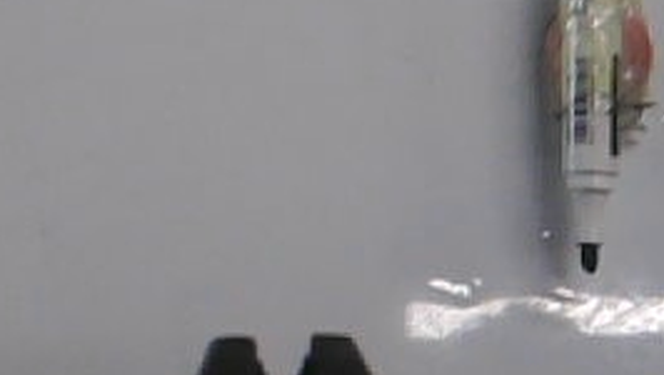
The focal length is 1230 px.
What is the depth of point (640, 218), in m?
0.35
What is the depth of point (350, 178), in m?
0.35
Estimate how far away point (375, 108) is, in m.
0.36
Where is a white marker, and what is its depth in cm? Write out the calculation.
Pixel: (597, 43)
Edges: (552, 27), (645, 27)
Apparent span = 645 − 552 = 93 px
Actual span ≈ 2.6 cm
Distance from the camera = focal length × actual span ÷ apparent span = 1230 × 2.6 ÷ 93 = 34.4 cm
